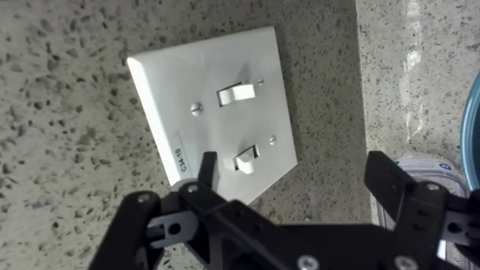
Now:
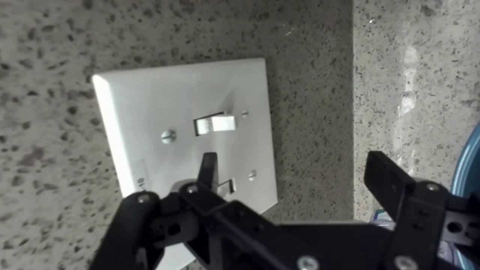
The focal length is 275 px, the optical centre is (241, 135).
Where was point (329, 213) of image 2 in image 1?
[345, 171]
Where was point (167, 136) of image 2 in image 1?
[195, 109]
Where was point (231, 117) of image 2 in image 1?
[251, 86]
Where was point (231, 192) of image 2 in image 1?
[256, 156]
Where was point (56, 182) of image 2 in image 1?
[109, 157]
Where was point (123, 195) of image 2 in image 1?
[165, 165]
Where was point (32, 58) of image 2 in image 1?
[76, 47]
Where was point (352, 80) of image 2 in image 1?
[357, 39]
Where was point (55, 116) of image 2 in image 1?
[101, 99]
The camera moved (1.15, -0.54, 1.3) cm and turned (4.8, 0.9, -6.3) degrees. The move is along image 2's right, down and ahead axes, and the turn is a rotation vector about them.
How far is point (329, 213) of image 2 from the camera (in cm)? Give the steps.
Match in image 1: (345, 171)
Lens distortion: small
Corrected for the turn = (345, 171) rotated by (-4.8, -0.9, 6.3) degrees = (336, 206)
Disparity in x = 336 − 329 = 7 px, too small to triangulate
Estimated depth ≈ 30.3 cm
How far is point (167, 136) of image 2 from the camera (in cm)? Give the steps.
Match in image 1: (195, 109)
Lens distortion: small
Corrected for the turn = (195, 109) rotated by (-4.8, -0.9, 6.3) degrees = (193, 127)
Disparity in x = 193 − 167 = 26 px
Pixels from centre = 193 − 241 = -48 px
Depth = (focal length × move right − pixels from centre × move ahead) / disparity = (275 × 1.15 − (-48) × 1.3) / 26 = (316.25 − (-62.4)) / 26 = 378.65 / 26 = 14.6 cm
